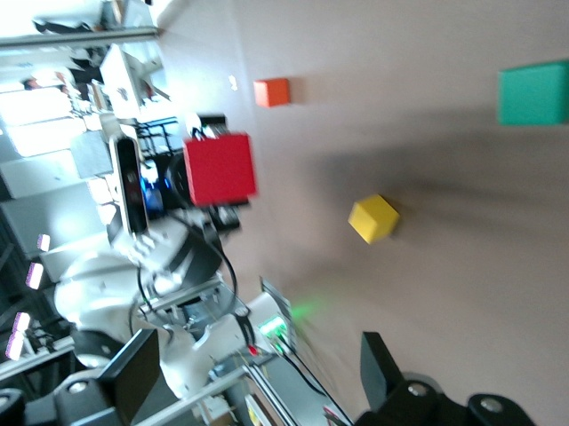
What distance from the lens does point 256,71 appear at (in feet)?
2.561

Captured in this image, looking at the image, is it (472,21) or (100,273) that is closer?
(472,21)

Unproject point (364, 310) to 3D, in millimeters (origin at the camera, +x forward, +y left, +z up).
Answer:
(707, -159, -198)

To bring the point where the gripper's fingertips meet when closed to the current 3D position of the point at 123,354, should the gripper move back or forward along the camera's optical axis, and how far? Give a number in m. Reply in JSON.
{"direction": "back", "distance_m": 0.037}

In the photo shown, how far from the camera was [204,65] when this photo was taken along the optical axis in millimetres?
1045

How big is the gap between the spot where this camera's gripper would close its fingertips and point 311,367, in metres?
0.986

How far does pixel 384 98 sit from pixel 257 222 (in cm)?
65.3

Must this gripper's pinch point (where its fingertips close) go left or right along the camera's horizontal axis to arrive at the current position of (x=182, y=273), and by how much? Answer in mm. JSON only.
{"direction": "left", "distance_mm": 96}

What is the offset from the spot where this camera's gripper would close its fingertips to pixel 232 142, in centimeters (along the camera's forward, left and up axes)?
(5.0, 2.3, 10.5)

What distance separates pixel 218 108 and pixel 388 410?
106.2 centimetres

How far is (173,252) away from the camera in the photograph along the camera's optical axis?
33.9 cm

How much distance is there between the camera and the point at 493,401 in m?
0.096

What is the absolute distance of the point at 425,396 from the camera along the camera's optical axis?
0.330ft

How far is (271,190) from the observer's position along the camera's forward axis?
90.8cm

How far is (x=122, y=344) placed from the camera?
26.38 inches

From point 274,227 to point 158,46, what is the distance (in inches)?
39.32

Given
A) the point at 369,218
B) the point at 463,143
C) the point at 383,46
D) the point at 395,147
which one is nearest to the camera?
the point at 463,143

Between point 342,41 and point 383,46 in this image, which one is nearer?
point 383,46

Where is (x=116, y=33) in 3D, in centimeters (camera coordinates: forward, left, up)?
(138.2, 69.3, 73.6)

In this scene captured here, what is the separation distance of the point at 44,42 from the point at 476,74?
1.470m

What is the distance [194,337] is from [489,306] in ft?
2.700

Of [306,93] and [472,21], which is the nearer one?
[472,21]

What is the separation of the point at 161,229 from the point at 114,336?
455mm

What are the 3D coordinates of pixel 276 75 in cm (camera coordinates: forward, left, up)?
(71.3, 2.0, 28.9)

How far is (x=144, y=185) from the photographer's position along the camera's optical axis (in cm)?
26.6

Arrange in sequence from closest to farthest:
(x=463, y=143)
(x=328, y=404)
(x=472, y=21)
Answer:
(x=472, y=21), (x=463, y=143), (x=328, y=404)

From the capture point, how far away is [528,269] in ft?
1.267
